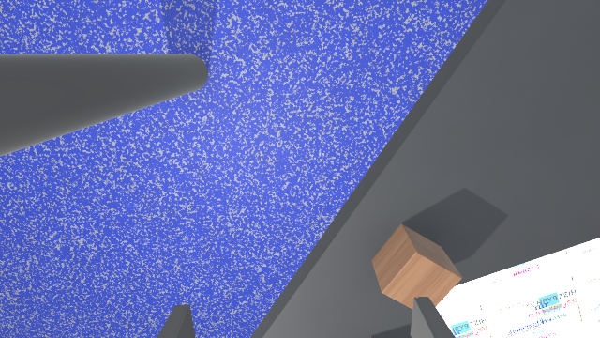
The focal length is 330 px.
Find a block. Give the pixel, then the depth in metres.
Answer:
(413, 268), 0.214 metres

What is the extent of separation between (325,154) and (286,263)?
36.4 centimetres

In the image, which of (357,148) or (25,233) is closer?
(357,148)

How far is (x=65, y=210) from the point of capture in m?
0.972

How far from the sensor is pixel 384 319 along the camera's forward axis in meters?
0.275

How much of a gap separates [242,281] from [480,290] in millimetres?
879

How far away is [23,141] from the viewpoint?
0.305 metres

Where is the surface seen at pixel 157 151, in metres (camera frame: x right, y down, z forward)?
(-0.390, -0.047, 0.907)

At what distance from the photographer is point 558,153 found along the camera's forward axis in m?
0.226

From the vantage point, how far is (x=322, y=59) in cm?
82.2

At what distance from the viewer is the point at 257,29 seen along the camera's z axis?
0.802m

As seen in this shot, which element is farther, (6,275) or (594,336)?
(6,275)

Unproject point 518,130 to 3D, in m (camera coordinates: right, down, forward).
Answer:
(0.146, -0.025, 0.222)

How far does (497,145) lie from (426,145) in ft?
0.157

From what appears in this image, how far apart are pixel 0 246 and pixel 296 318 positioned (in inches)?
46.40

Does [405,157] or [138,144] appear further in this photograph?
[138,144]

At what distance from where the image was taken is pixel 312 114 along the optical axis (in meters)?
0.866

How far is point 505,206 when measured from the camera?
24.0 cm
